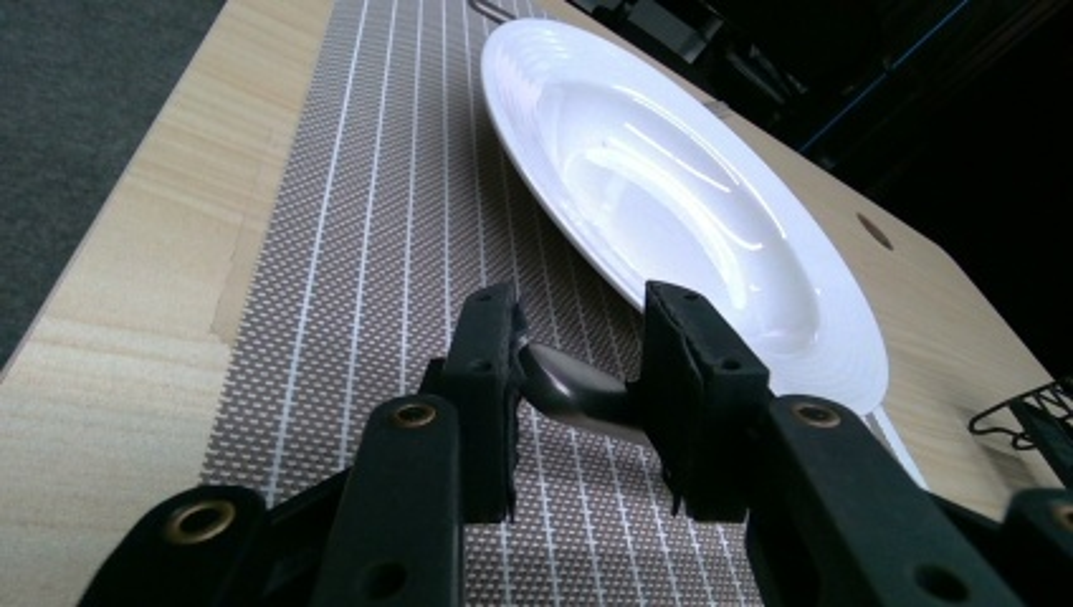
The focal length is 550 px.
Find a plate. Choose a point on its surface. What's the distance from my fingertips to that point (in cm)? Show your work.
Where the fingertips would meet: at (583, 340), depth ≈ 11.4 cm
Plate: at (661, 196), depth ≈ 28.0 cm
Ahead = object depth - fingertip depth = 28.0 - 11.4 = 16.6 cm
Right of the fingertips ≈ 5.4 cm
Down from the fingertips ≈ -6.3 cm
Total distance = sqrt(ahead^2 + right^2 + down^2) = sqrt(16.6^2 + 5.4^2 + (-6.3)^2) = 18.6 cm
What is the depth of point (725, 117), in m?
0.490
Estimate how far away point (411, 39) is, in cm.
24.7
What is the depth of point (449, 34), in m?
0.272
